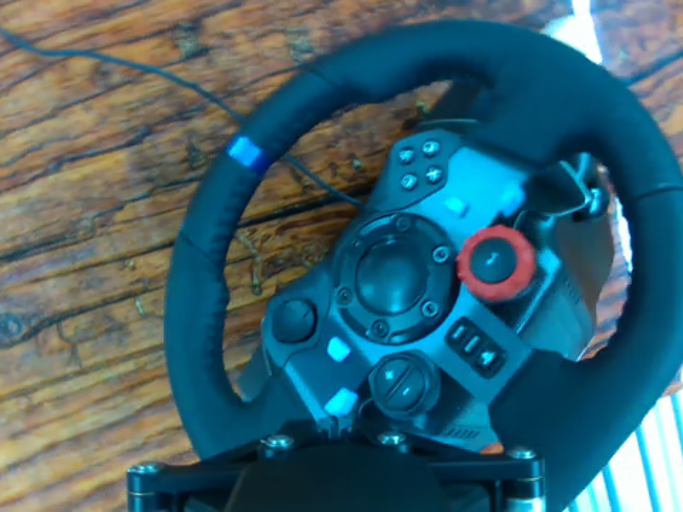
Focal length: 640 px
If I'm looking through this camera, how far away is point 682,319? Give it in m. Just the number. 0.260
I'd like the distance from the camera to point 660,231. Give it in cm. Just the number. 27.1
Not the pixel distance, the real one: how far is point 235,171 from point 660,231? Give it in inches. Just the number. 8.9
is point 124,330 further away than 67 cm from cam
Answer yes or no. no
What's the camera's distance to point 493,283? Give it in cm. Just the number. 29.9
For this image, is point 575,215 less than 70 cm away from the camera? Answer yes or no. yes
